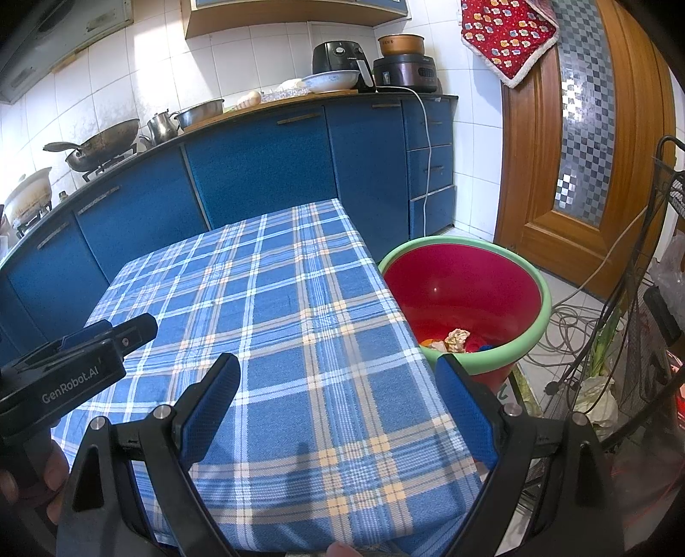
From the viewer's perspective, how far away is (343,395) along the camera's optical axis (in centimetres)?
19.4

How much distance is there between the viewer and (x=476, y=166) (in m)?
1.14

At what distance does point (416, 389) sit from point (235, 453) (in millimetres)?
151

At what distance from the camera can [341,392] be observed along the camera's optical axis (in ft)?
0.64

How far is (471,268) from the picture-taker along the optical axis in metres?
0.40

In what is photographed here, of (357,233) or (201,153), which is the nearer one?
(357,233)

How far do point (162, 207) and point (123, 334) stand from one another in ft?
2.13

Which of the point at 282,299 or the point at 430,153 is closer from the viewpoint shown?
the point at 282,299

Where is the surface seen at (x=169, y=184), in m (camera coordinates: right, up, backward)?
(-0.468, 0.272, -0.575)

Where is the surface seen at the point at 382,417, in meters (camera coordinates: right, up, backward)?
(0.031, -0.098, -0.174)

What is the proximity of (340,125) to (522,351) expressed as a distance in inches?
33.81

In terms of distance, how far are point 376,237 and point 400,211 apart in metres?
0.17

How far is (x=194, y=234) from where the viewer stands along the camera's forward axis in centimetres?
68.4

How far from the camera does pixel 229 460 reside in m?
0.16

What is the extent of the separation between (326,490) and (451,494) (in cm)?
8.3

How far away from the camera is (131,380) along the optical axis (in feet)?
0.74

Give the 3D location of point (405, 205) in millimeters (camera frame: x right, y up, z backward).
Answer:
(301, 357, -1151)

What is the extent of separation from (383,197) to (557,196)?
800mm

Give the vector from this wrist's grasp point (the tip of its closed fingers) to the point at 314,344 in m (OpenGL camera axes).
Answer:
(-0.025, -0.020, -0.110)

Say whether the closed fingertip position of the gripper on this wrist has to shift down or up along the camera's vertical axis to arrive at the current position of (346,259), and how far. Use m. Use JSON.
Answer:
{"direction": "up", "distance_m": 0.067}

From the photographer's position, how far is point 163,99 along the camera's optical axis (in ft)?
2.41

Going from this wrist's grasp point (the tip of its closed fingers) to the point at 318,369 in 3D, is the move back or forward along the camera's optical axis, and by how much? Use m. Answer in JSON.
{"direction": "forward", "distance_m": 0.088}

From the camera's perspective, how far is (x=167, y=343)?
0.27 meters

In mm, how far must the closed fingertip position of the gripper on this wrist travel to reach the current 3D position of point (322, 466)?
93

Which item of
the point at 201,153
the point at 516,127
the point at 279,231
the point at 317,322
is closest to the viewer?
the point at 317,322

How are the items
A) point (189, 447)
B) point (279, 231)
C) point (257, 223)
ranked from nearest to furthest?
1. point (189, 447)
2. point (279, 231)
3. point (257, 223)

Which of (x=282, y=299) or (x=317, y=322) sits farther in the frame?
(x=282, y=299)
